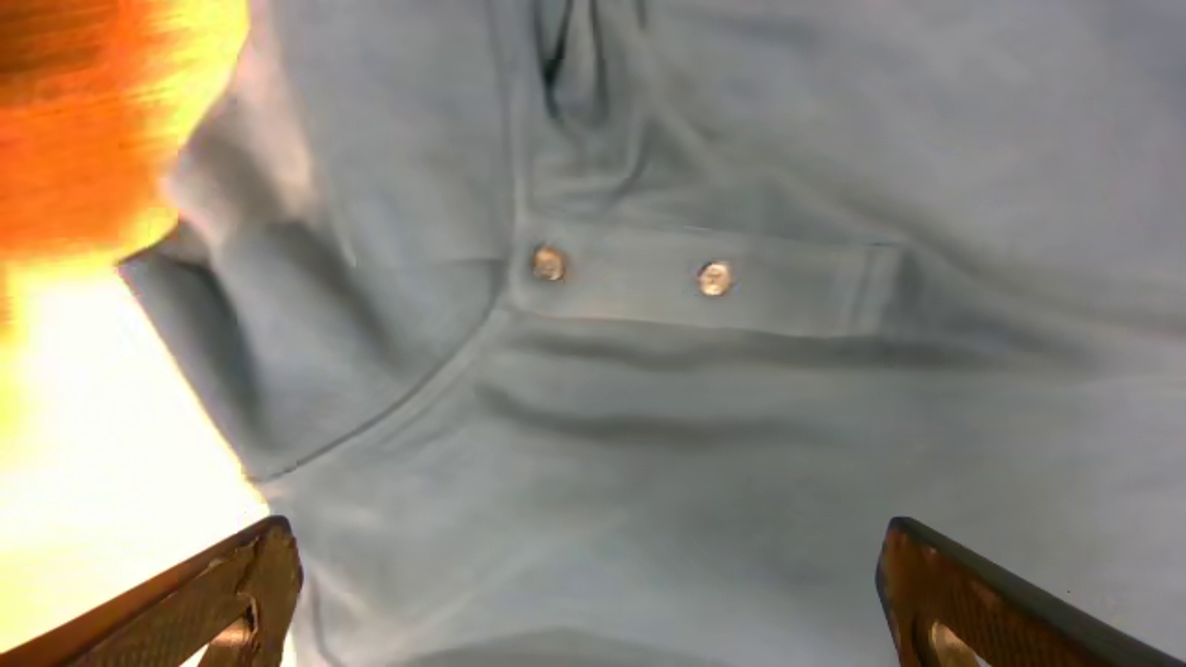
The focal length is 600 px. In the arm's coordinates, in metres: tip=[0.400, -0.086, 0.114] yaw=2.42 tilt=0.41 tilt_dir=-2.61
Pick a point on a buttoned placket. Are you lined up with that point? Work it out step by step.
Buttoned placket: pixel (705, 278)
Going straight down, the gripper lands at: (545, 407)
Gap right in the image ~ 0.058 m
Gap up in the image ~ 0.047 m
Image right, in the arm's axes = (cos(yaw), sin(yaw)) = (cos(2.42), sin(2.42)) = (-0.751, 0.661)
Image up, in the arm's axes = (-sin(yaw), cos(yaw)) = (-0.661, -0.751)
Move = gap right * image right + gap up * image up = 0.058 * (-0.751, 0.661) + 0.047 * (-0.661, -0.751) = (-0.075, 0.003) m
New position = tip + move = (0.400, -0.086) + (-0.075, 0.003) = (0.325, -0.083) m
Distance to move = sqrt((-0.075)**2 + 0.003**2) = 0.075 m
Lined up (within 0.02 m)? 0.075 >= 0.02, so no
